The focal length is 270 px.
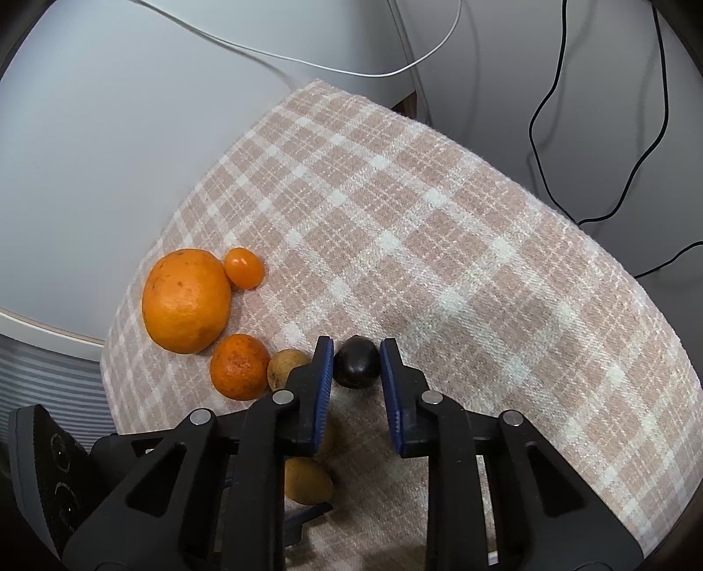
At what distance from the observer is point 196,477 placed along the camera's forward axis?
44mm

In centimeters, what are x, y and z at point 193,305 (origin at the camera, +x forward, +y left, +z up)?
(13.9, 9.5, -1.7)

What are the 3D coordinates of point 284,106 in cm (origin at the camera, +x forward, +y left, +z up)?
(23.5, 7.2, 17.8)

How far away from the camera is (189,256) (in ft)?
0.494

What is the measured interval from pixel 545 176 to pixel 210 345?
435mm

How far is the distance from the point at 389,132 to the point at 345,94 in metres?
0.085

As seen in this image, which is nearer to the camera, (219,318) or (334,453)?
(334,453)

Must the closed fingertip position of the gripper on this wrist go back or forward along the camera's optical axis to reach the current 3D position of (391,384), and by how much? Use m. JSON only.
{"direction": "back", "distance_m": 0.041}

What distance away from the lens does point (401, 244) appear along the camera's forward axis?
0.147m

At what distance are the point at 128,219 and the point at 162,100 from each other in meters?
0.133

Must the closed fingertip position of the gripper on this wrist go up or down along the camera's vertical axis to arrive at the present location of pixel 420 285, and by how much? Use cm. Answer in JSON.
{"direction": "up", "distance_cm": 3.3}

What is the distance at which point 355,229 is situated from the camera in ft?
0.525

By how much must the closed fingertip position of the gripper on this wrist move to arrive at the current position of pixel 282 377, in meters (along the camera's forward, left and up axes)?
(-0.003, 0.037, -0.014)

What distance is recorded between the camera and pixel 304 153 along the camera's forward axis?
0.655 feet

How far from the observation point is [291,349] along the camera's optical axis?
137mm

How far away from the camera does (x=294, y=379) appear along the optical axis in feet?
0.302

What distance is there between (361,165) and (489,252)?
4.01 inches

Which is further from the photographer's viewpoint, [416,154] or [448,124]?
[448,124]

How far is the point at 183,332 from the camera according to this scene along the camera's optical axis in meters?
0.137

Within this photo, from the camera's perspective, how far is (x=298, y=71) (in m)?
0.238

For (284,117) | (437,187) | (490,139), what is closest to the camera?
(437,187)

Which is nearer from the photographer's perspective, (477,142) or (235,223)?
(235,223)

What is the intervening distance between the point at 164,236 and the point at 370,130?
24.0 cm

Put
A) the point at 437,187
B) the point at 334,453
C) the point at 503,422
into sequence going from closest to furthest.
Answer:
the point at 503,422
the point at 334,453
the point at 437,187

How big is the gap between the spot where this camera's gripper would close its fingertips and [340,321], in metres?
0.023

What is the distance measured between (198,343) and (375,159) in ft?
0.553

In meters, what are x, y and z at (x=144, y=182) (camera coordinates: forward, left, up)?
(0.208, 0.219, 0.099)
